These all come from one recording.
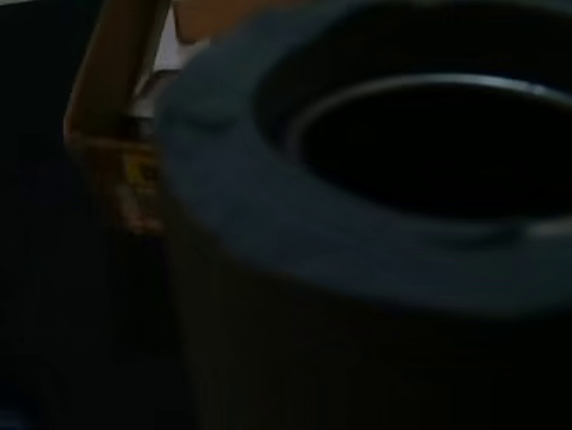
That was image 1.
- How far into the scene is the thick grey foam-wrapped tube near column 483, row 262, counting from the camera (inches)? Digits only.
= 2.3
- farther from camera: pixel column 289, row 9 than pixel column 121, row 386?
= No
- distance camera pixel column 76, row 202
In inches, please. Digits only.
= 27.7
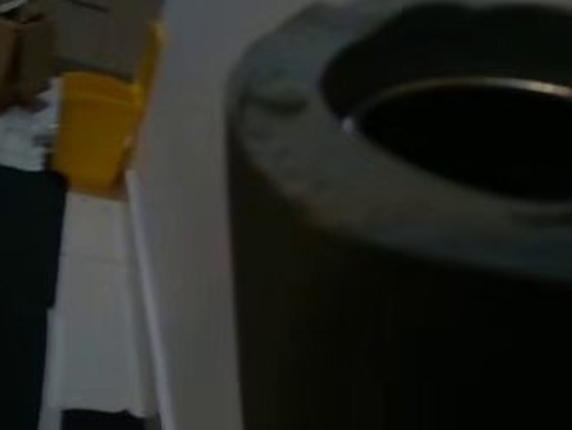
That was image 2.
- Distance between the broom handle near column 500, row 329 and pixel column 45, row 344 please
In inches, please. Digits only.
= 47.1
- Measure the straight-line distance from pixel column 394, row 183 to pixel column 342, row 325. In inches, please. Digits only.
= 0.9
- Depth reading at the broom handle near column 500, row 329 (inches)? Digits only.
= 3.1
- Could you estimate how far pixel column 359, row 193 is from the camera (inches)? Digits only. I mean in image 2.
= 3.7
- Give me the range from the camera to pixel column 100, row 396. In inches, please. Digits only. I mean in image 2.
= 43.5
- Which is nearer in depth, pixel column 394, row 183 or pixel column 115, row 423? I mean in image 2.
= pixel column 394, row 183
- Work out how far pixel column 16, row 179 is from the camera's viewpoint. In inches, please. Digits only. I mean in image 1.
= 28.0
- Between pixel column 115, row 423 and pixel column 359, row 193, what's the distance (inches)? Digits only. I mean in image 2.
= 41.4
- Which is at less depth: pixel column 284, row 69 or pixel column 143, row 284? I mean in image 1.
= pixel column 284, row 69
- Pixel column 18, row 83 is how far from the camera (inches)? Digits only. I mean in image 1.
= 29.6
